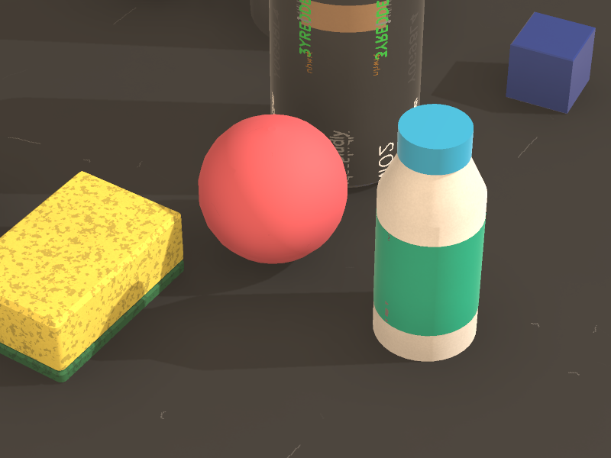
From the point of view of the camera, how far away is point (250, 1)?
968 millimetres

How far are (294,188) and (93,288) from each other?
9.6 cm

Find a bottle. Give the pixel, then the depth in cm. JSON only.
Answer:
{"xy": [429, 237], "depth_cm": 72.5}

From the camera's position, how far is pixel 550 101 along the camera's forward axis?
0.90 m

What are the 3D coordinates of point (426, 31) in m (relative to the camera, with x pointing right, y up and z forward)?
(0.064, 0.105, 0.961)

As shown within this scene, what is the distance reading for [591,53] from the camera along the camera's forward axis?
0.91m

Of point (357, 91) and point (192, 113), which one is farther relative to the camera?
point (192, 113)

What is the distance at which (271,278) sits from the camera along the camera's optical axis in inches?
31.88

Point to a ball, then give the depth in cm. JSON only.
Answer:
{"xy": [273, 188], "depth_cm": 77.2}

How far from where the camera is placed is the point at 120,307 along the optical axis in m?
0.78

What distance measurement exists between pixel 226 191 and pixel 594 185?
19.1cm

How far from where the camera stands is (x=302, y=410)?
29.42 inches

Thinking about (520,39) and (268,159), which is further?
(520,39)

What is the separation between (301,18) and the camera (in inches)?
31.44

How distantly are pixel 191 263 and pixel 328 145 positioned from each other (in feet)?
0.28

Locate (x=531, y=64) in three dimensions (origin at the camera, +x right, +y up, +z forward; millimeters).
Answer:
(112, 82, 896)

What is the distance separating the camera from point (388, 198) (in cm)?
72.8

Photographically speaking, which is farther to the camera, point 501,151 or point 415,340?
point 501,151

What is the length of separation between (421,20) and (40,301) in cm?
21.7
